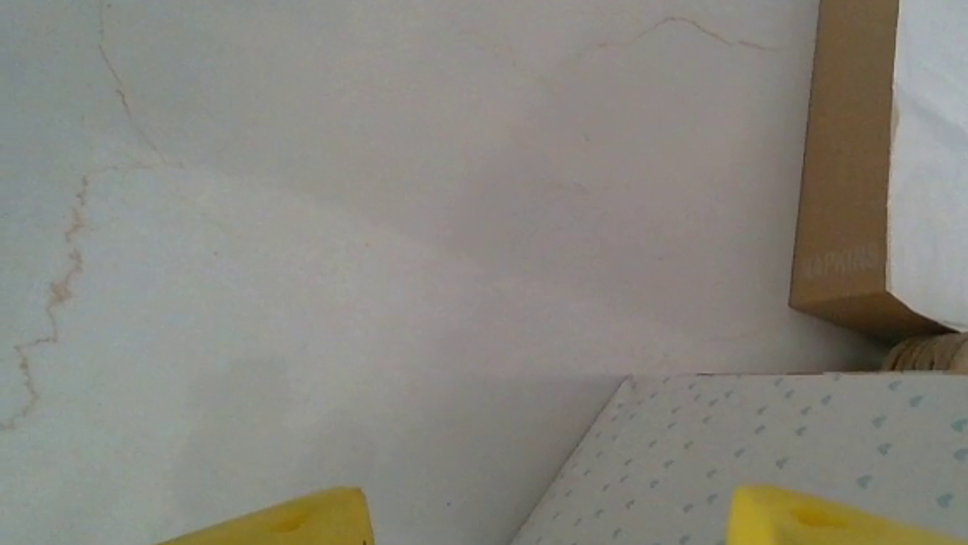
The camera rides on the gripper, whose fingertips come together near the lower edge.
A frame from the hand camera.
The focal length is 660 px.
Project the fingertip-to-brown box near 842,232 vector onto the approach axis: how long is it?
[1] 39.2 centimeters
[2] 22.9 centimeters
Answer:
2
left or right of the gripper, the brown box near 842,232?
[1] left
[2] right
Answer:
2
